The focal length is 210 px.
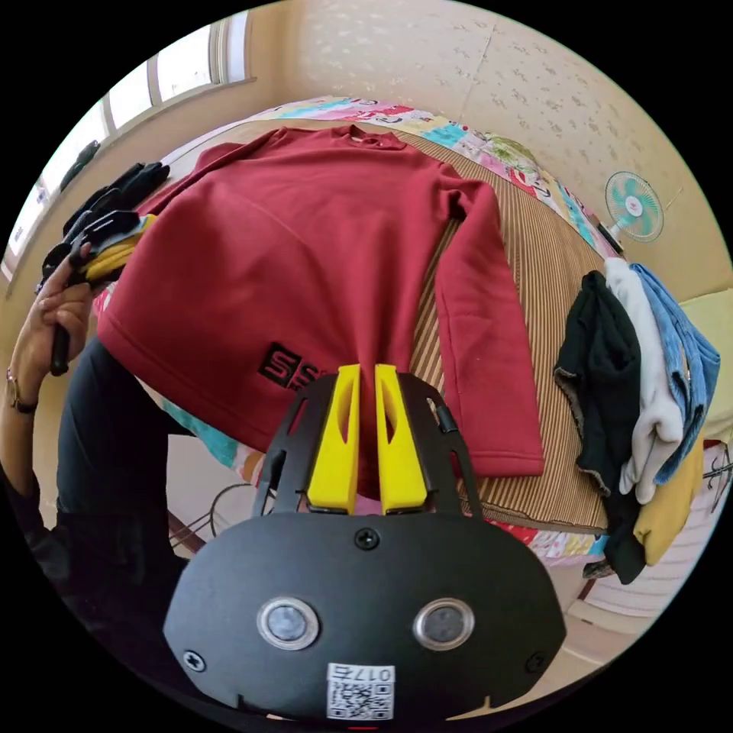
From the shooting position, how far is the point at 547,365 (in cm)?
22.8

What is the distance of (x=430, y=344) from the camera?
0.636 feet

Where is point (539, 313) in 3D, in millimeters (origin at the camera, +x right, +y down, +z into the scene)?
(257, -89, 253)

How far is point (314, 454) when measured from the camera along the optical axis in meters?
0.072

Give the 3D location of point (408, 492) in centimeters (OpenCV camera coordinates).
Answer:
(1.3, 3.8, 6.1)

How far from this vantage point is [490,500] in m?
0.168

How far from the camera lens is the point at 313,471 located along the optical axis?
67 millimetres

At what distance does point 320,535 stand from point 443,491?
0.040 meters

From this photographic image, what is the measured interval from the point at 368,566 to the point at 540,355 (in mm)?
306

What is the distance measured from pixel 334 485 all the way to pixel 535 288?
39.4cm

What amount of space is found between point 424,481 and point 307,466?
0.039m

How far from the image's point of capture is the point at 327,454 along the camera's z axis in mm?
72

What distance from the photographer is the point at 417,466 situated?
6.8 cm

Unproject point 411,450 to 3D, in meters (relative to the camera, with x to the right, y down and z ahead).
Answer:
(0.016, 0.028, 0.074)

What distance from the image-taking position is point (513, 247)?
29.5cm

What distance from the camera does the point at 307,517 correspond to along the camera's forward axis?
48 millimetres

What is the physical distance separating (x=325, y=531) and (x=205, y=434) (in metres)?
0.204

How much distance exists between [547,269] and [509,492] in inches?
15.69
